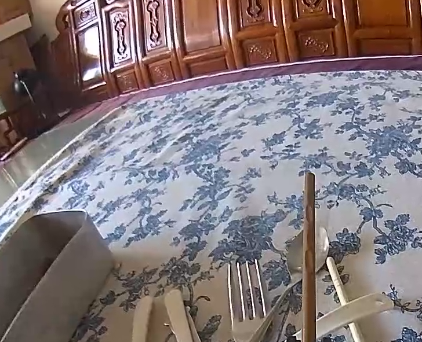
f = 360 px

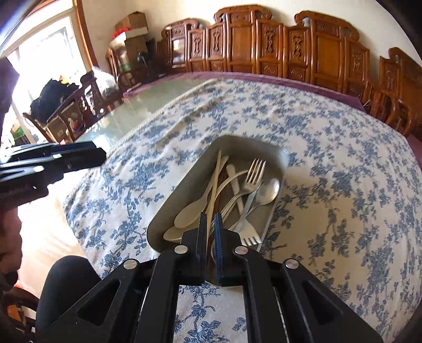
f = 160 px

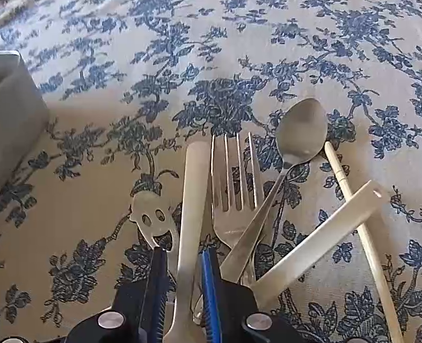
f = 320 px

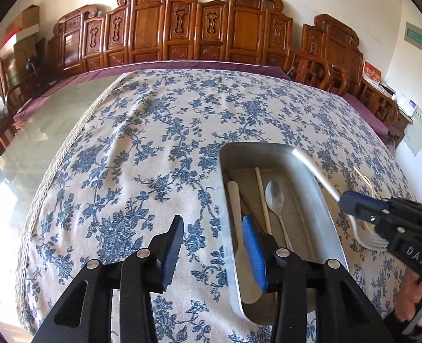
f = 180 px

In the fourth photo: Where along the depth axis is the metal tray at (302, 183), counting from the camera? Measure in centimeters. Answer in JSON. {"answer_cm": 22.5}
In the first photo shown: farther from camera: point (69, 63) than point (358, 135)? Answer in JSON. {"answer": true}
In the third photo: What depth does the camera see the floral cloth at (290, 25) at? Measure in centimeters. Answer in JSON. {"answer_cm": 27.6}
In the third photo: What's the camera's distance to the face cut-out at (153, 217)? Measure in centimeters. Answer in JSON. {"answer_cm": 15.4}
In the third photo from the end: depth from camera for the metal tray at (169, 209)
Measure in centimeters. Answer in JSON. {"answer_cm": 20.1}
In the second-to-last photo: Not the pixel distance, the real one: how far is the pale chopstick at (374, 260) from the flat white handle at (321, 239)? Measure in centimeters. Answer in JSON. {"answer_cm": 3.8}
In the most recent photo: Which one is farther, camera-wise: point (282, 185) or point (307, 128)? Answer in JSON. {"answer": "point (307, 128)"}
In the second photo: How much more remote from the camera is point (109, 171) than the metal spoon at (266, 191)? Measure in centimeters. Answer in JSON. {"answer_cm": 10.5}
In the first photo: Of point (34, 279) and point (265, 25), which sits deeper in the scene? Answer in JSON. {"answer": "point (265, 25)"}
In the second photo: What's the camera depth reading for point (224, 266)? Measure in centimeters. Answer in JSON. {"answer_cm": 7.1}
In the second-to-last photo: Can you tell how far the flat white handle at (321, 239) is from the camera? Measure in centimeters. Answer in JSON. {"answer_cm": 12.4}
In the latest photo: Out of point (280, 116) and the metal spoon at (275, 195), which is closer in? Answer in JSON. {"answer": "metal spoon at (275, 195)"}
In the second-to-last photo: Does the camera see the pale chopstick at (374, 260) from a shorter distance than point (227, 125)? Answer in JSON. {"answer": true}
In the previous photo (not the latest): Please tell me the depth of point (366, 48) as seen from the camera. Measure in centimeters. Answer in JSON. {"answer_cm": 25.0}
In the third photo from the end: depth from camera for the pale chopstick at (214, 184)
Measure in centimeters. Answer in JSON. {"answer_cm": 25.2}
